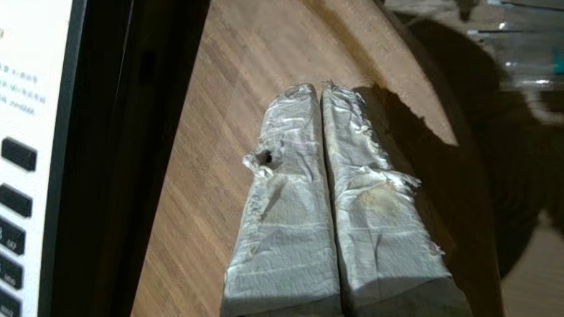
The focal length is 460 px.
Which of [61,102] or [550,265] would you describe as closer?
[61,102]

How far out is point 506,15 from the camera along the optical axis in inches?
23.45

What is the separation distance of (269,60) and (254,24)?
0.046 ft

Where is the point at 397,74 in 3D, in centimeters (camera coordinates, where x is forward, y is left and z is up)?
(14.1, -3.5, 2.6)

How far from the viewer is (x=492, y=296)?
139 mm

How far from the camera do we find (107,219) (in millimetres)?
171

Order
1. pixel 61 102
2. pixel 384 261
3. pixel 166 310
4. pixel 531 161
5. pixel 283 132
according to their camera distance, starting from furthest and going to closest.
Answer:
pixel 531 161 → pixel 166 310 → pixel 61 102 → pixel 283 132 → pixel 384 261

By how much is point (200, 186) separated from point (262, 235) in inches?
4.21

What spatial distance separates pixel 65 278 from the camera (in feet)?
0.541

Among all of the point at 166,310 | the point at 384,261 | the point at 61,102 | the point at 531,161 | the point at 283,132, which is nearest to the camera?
the point at 384,261

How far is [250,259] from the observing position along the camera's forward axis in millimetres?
76

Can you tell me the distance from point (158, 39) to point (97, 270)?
8.9 centimetres

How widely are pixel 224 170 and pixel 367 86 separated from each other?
6.3 cm

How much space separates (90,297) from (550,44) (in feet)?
2.020

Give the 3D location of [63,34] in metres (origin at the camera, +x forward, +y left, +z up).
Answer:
(0.132, 0.063, 0.036)

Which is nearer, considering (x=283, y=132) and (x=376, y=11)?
(x=283, y=132)

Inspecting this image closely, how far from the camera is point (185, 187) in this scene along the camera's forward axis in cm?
18.5

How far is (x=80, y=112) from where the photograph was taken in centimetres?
14.0

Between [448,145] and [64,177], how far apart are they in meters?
0.119

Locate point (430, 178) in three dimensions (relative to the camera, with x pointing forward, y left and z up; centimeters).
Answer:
(14.1, -4.5, -0.6)

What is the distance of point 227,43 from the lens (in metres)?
0.167

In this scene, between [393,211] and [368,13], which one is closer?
[393,211]

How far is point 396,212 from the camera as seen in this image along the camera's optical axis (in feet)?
0.275
